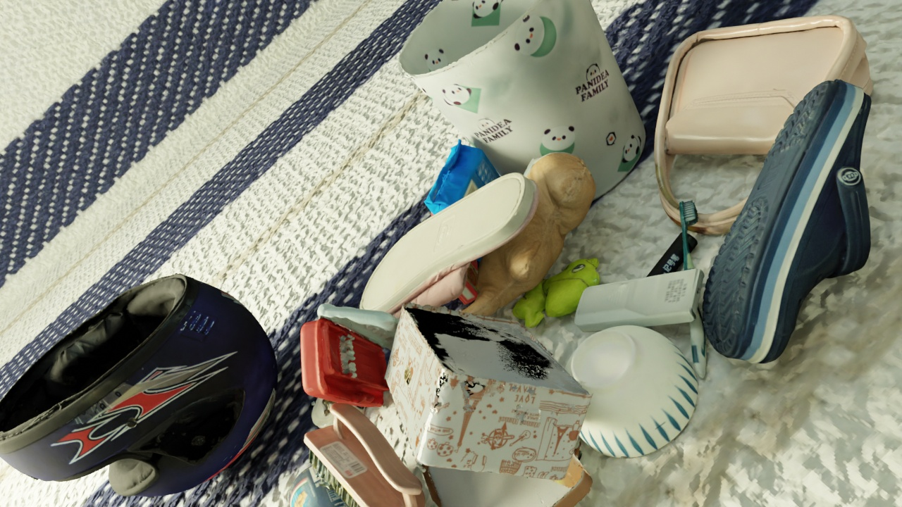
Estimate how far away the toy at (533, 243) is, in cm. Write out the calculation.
Edges: (574, 156), (489, 315)
True span parallel to the image plane ≈ 19.9 cm
Apparent span = √((574 − 489)² + (315 − 156)²) = 180 px
Focal length ≈ 650 px
Depth = focal length × true span ÷ apparent span = 650 × 19.9 ÷ 180 = 71.9 cm
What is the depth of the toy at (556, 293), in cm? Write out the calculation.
Edges: (514, 316), (598, 263)
True span parallel to the image plane ≈ 10.8 cm
Apparent span = √((598 − 514)² + (316 − 263)²) = 99 px
Depth = focal length × true span ÷ apparent span = 650 × 10.8 ÷ 99 = 70.9 cm
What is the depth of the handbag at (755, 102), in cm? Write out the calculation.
Edges: (663, 209), (854, 24)
True span parallel to the image plane ≈ 27.4 cm
Apparent span = √((854 − 663)² + (209 − 24)²) = 266 px
Depth = focal length × true span ÷ apparent span = 650 × 27.4 ÷ 266 = 67.0 cm
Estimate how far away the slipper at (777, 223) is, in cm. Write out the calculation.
Edges: (868, 95), (734, 359)
True span parallel to the image plane ≈ 24.6 cm
Apparent span = √((868 − 734)² + (359 − 95)²) = 296 px
Depth = focal length × true span ÷ apparent span = 650 × 24.6 ÷ 296 = 54.0 cm
